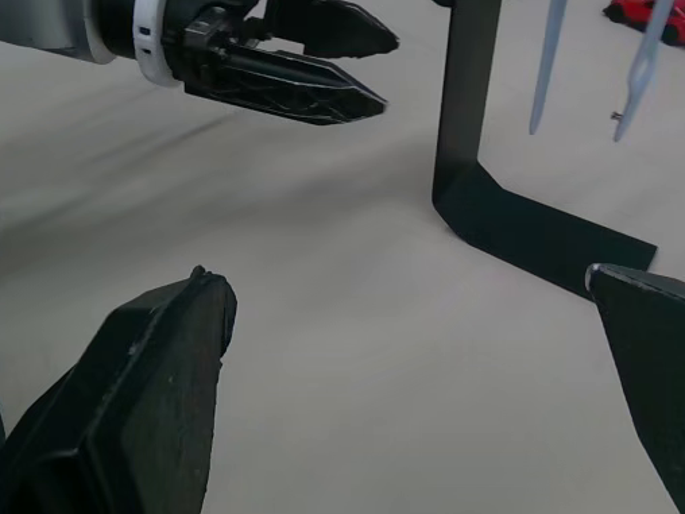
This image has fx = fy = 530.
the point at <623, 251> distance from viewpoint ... 28 centimeters
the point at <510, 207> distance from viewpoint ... 31 centimeters
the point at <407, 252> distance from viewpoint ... 29 centimeters
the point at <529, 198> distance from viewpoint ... 32 centimeters
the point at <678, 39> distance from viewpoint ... 42 centimeters
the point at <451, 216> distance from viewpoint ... 31 centimeters
